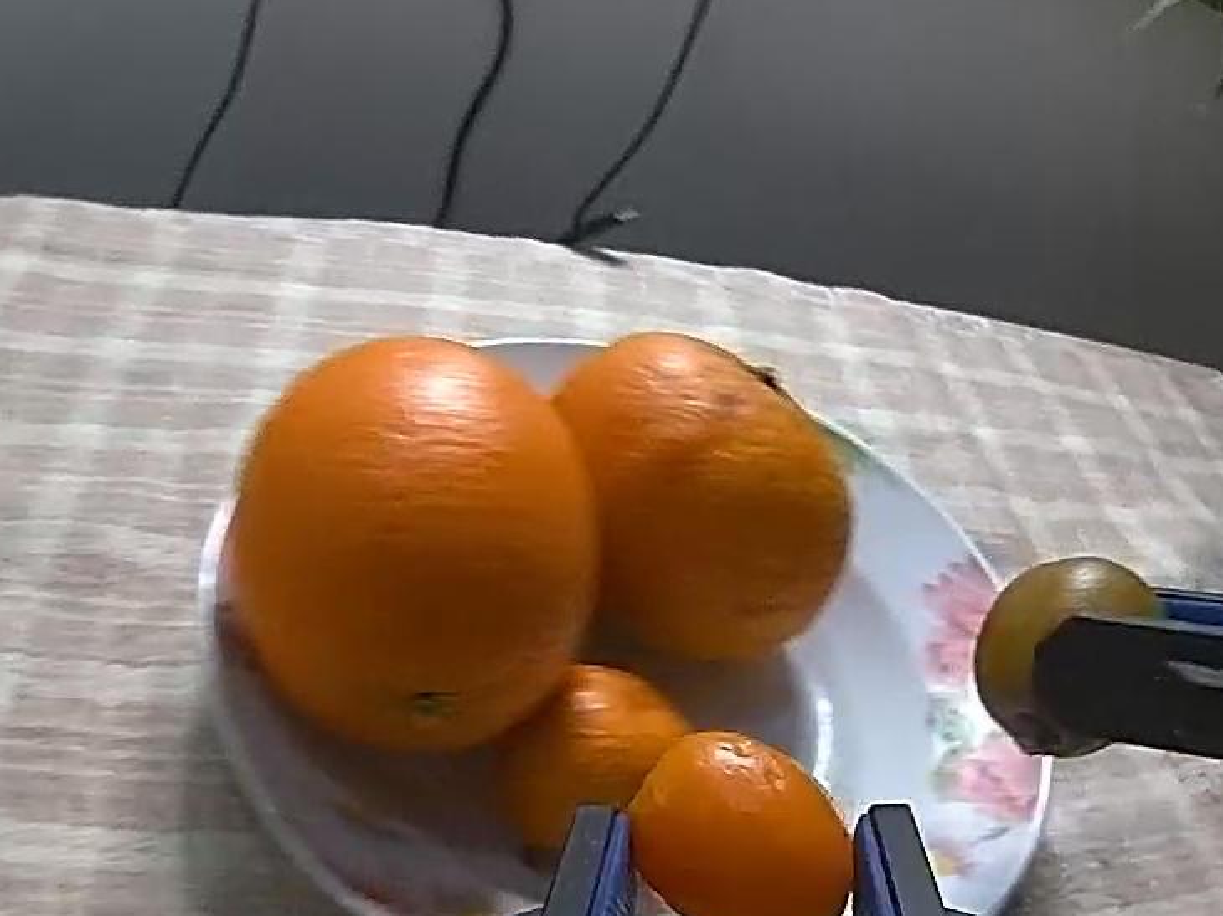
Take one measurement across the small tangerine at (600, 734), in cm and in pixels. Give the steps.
Physical span ≈ 3.5 cm
Endpoints: (514, 829), (648, 683)
Span in pixels = √((648 - 514)² + (829 - 683)²) = 198 px
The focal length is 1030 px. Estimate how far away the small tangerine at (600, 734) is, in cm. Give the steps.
Depth = focal length × physical span / span in pixels = 1030 × 3.5 / 198 = 18.2 cm
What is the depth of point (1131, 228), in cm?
56.9
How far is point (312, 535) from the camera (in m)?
0.138
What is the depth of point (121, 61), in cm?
36.6
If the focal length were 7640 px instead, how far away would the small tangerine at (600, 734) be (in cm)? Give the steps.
Depth = focal length × physical span / span in pixels = 7640 × 3.5 / 198 = 135.1 cm
